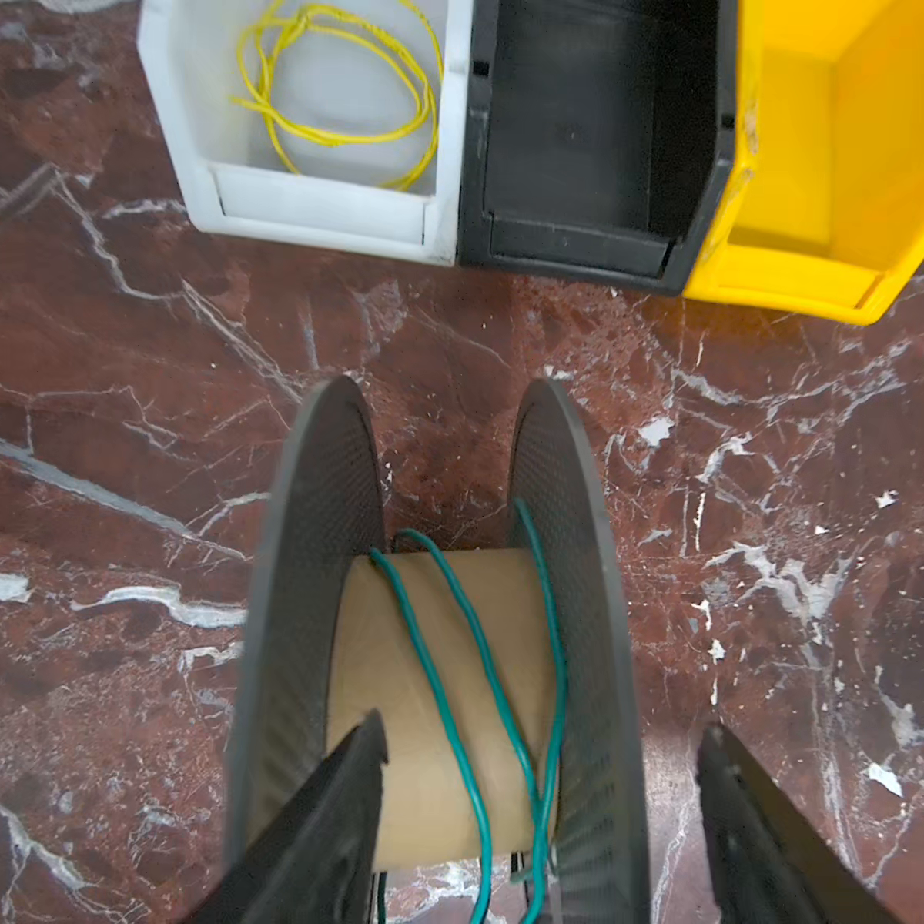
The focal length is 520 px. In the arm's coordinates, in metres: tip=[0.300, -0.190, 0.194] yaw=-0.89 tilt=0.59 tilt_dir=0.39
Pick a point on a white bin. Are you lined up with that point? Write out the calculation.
White bin: pixel (316, 201)
Going straight down, the gripper lands at: (468, 596)
Error right in the image ~ -0.074 m
Error up in the image ~ 0.174 m
Image right, in the arm's axes = (cos(yaw), sin(yaw)) = (cos(-0.89), sin(-0.89)) = (0.629, -0.777)
Image up, in the arm's axes = (-sin(yaw), cos(yaw)) = (0.777, 0.629)
Move = error right * image right + error up * image up = -0.074 * (0.629, -0.777) + 0.174 * (0.777, 0.629) = (0.089, 0.167) m
New position = tip + move = (0.300, -0.190) + (0.089, 0.167) = (0.389, -0.023) m
Distance to move = sqrt(0.089**2 + 0.167**2) = 0.189 m
Lined up (within 0.02 m)? 0.189 >= 0.02, so no
